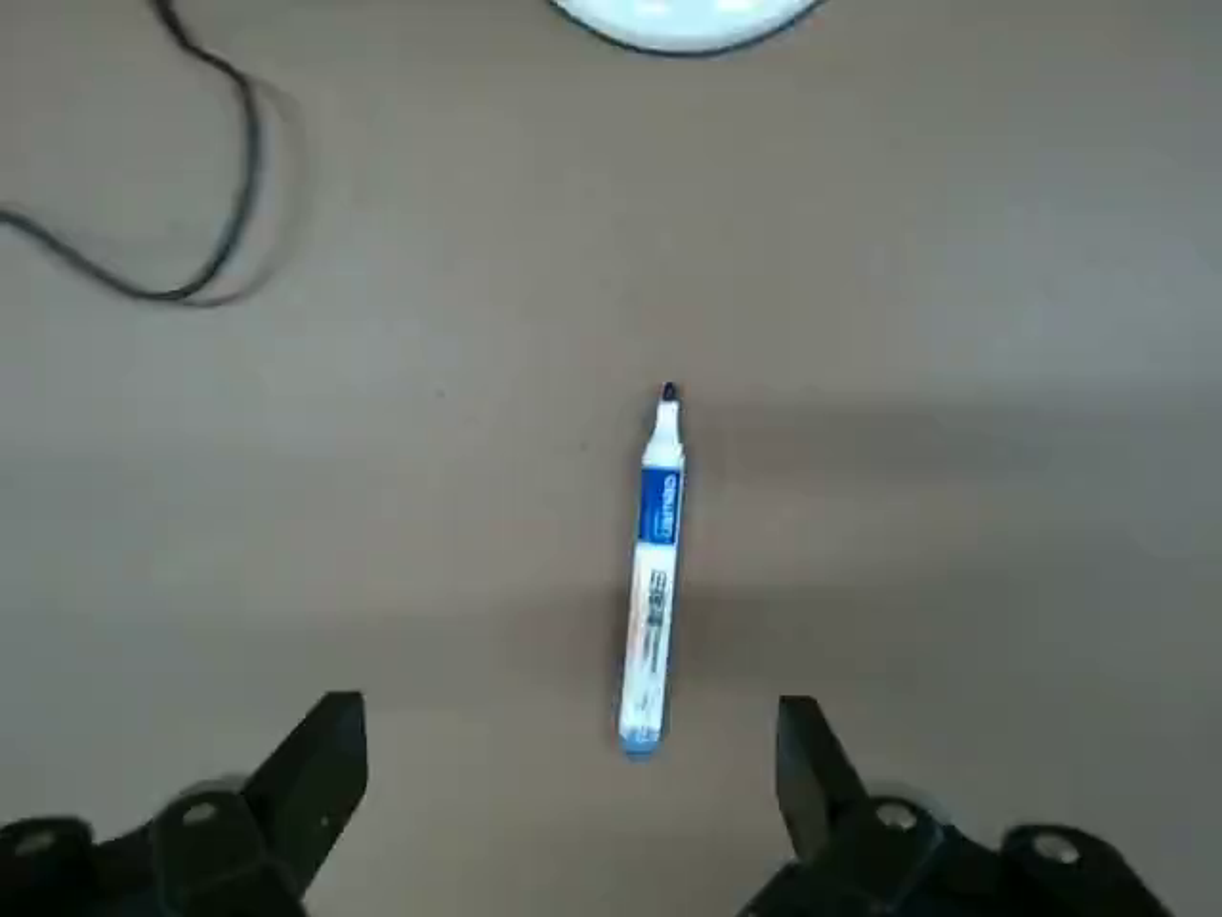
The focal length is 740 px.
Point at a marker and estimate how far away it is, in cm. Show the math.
Location: (650, 575)
Endpoints: (639, 756), (670, 385)
Size in the image = sqrt((670 - 639)^2 + (756 - 385)^2) = 372 px
Real size ≈ 13.9 cm
Depth = focal length * real size / size in the image = 740 * 13.9 / 372 = 27.7 cm
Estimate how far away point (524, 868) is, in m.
0.29
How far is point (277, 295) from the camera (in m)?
0.27
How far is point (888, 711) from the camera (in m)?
0.28
